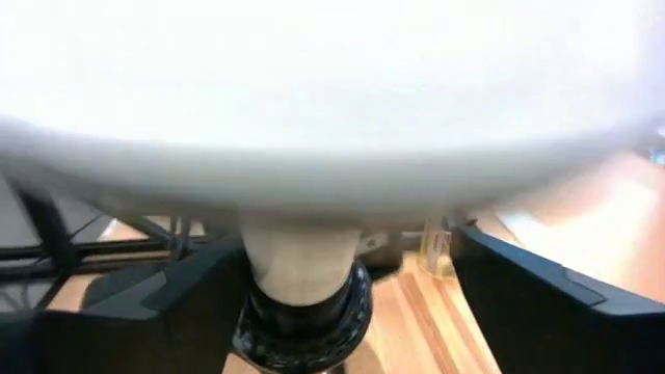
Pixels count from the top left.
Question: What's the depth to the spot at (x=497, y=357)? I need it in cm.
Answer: about 8.3 centimeters

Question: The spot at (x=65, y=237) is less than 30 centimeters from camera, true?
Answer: no

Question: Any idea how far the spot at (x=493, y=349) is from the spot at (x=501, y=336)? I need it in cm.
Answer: about 0.5 centimeters

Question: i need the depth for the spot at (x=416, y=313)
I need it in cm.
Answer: about 57.0 centimeters

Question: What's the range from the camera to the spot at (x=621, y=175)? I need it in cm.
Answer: about 107.5 centimeters

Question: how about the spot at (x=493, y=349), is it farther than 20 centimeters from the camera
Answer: no

